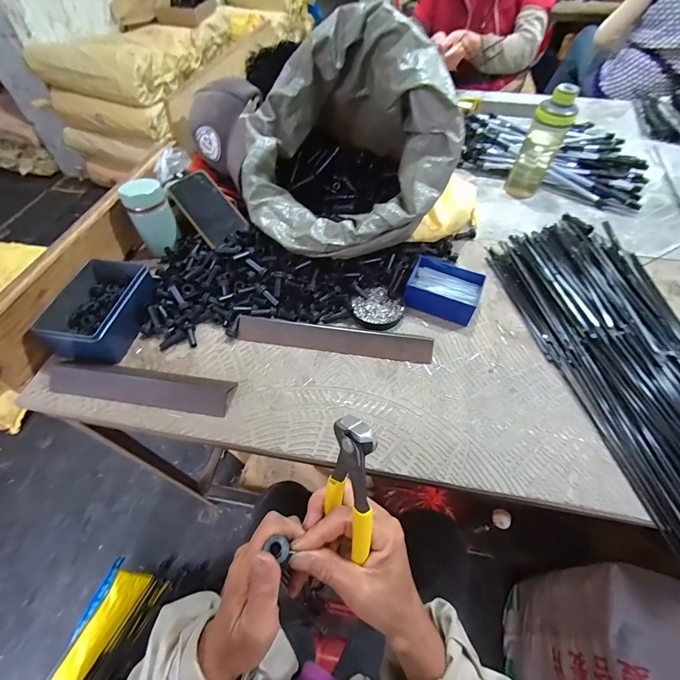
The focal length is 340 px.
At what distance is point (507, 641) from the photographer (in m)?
0.888

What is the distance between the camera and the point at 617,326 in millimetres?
493

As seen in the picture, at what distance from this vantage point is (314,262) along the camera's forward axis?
540mm

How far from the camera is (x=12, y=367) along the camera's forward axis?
45.0 centimetres

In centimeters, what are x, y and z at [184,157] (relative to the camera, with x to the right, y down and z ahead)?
(-31.3, -36.7, 67.6)

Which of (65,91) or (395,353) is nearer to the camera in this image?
(395,353)

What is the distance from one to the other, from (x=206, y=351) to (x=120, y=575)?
0.897m

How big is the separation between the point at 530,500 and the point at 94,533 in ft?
4.263

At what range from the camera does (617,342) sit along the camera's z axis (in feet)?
1.577

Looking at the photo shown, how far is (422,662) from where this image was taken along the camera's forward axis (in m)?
0.254

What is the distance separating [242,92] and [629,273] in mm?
747

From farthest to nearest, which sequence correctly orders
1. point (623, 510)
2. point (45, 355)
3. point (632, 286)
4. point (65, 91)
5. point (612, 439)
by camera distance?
point (65, 91) > point (632, 286) > point (45, 355) > point (612, 439) > point (623, 510)

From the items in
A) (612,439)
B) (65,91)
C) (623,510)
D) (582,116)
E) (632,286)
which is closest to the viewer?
(623,510)

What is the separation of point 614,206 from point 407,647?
89.9cm

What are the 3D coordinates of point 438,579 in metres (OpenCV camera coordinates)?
(0.152, 0.368, 0.518)

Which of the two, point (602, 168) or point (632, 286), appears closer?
point (632, 286)

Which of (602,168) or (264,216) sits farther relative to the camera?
(602,168)

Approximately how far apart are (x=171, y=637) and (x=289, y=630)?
0.853 ft

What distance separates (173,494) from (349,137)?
118.1 centimetres

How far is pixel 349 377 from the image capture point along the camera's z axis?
0.469 metres

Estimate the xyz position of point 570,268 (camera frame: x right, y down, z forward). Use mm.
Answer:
(385, -120, 562)

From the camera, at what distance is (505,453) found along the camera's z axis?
409 millimetres

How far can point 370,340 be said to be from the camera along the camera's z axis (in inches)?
19.36
